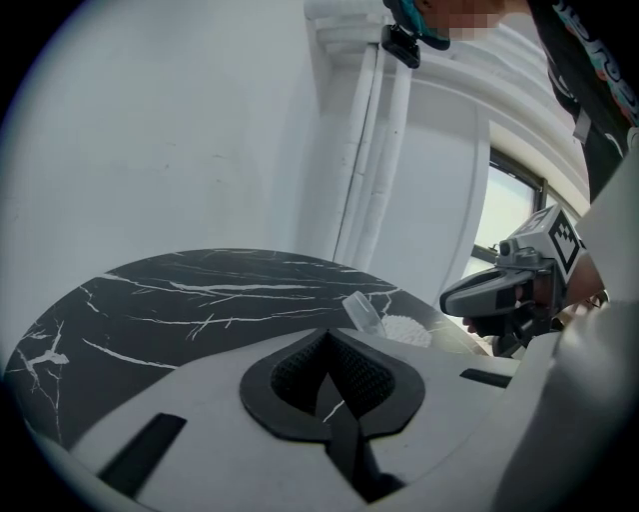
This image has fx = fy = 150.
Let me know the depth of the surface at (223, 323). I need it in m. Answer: 0.180 m or so.
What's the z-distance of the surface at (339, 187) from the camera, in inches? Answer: 25.3 in, roughly.
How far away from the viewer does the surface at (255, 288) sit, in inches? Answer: I'd say 10.8 in.
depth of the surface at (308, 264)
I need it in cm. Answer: I'd estimate 43.7 cm.
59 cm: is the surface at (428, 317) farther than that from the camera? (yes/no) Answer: No.
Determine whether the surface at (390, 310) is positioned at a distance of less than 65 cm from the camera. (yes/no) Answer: Yes.
